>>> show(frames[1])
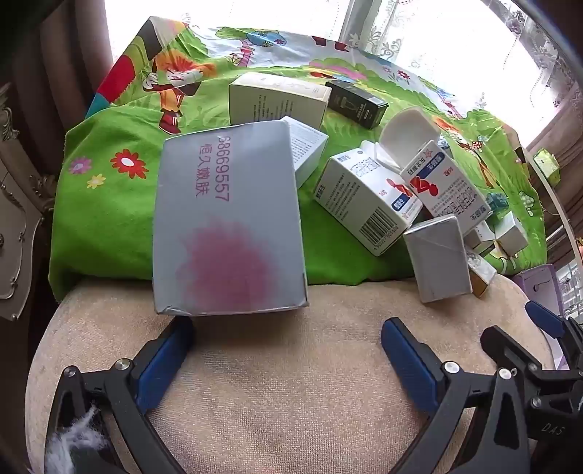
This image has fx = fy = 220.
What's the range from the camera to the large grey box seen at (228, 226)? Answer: About 8.7cm.
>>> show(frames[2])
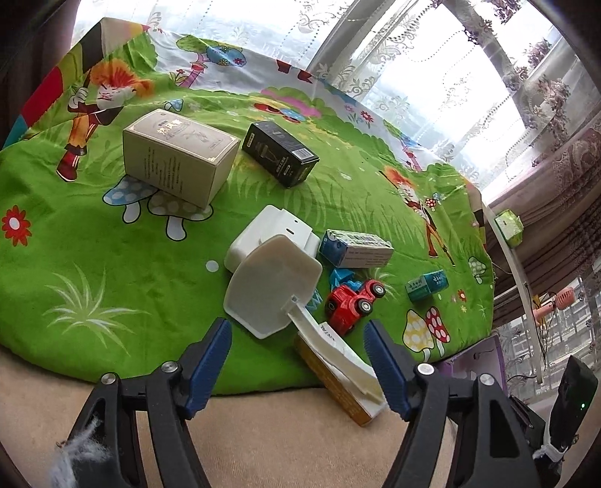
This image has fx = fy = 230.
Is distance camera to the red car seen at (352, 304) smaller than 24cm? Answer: Yep.
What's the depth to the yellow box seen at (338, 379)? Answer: About 13.0cm.
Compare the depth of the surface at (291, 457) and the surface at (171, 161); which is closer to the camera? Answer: The surface at (291, 457).
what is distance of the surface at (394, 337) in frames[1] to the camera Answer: About 9.0cm.
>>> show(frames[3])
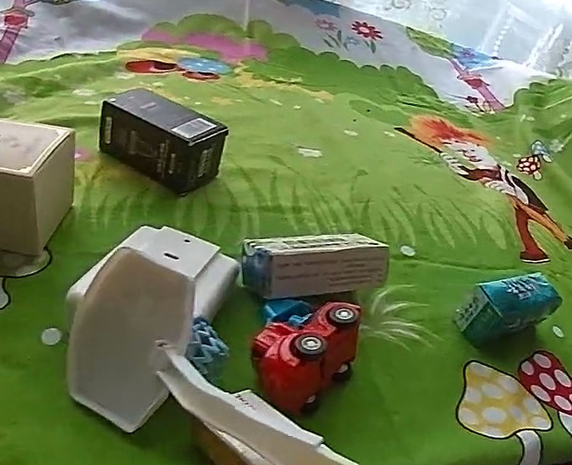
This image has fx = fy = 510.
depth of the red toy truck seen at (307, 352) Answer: About 20.3cm.
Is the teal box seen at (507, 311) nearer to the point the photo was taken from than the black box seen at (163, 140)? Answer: Yep.
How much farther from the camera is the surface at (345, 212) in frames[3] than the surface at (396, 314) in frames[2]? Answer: 12.3cm.
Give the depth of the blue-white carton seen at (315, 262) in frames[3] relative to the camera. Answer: About 25.6cm.
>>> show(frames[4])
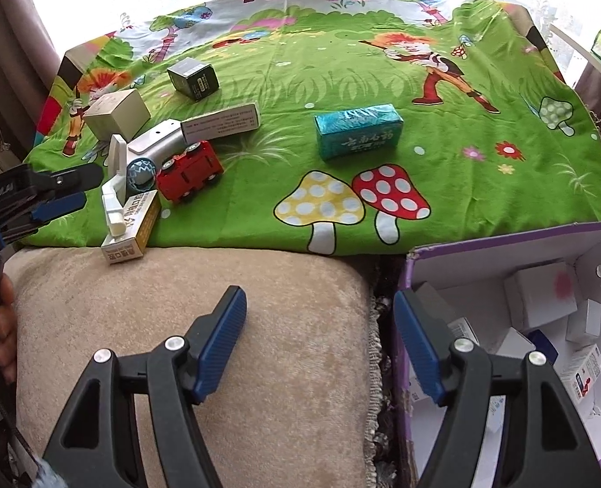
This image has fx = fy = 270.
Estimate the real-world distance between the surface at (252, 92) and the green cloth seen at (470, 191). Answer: About 26.2cm.
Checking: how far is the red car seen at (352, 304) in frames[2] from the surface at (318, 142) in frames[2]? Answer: About 31.3cm.
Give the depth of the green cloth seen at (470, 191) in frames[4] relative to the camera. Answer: About 18.4cm.
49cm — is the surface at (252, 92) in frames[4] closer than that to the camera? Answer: Yep.
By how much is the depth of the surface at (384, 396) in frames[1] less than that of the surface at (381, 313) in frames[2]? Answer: 15.4cm.
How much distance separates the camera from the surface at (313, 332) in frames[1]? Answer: About 10.3cm.
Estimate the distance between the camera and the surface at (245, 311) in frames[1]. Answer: About 8.3cm.
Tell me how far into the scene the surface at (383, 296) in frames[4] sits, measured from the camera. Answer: About 20.3cm.
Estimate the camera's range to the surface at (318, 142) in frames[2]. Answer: About 37.1cm.
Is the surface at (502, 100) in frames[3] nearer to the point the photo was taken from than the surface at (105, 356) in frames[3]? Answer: Nope.
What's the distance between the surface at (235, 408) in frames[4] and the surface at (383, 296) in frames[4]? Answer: About 14.5cm.
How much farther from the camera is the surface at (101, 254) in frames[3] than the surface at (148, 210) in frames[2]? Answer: 10.9cm.
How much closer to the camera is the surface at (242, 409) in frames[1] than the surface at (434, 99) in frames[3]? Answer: 56.0cm.
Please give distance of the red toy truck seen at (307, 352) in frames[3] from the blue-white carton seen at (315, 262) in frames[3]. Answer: About 6.3cm.
